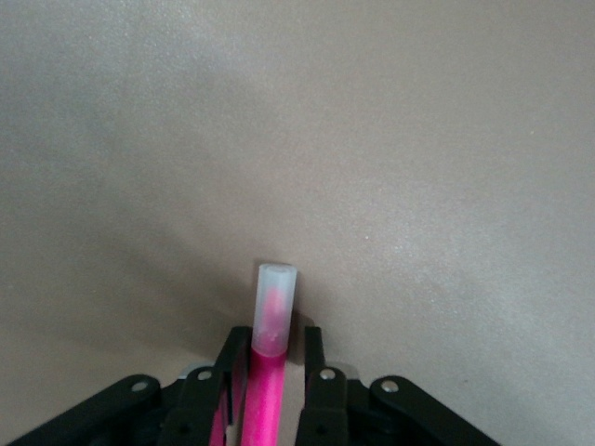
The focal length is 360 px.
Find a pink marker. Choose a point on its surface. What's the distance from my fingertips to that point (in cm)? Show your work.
Where the fingertips would meet: at (277, 363), depth ≈ 16.4 cm
Pink marker: at (275, 278), depth ≈ 14.5 cm
Ahead = object depth − fingertip depth = 14.5 − 16.4 = -1.9 cm
Right of the fingertips ≈ 0.1 cm
Down from the fingertips ≈ -4.2 cm
Total distance = √(ahead² + right² + down²) = √((-1.9)² + 0.1² + (-4.2)²) = 4.6 cm
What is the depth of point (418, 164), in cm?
15.1
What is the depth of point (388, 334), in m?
0.160
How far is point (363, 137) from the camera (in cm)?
14.7
